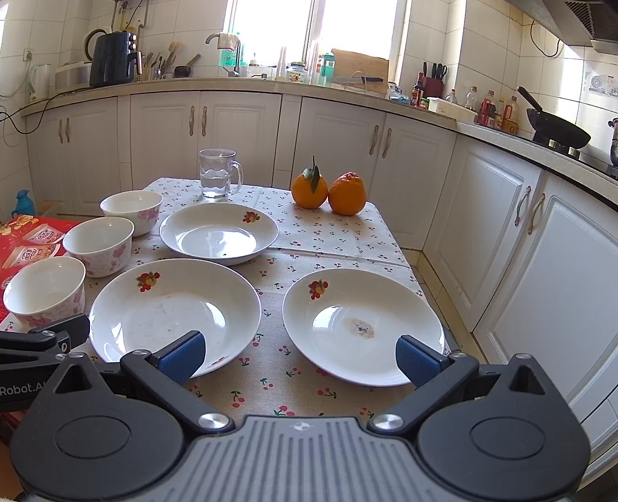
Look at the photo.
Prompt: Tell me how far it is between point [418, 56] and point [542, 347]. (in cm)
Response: My estimate is 170.1 cm.

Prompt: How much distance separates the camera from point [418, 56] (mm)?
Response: Somewhere near 1464 mm.

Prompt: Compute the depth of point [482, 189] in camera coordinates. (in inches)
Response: It's roughly 41.0 in from the lens.

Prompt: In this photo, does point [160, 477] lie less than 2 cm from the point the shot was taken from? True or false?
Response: false

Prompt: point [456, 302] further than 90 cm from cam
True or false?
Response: true

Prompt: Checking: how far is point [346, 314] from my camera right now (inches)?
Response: 13.7 in from the camera.

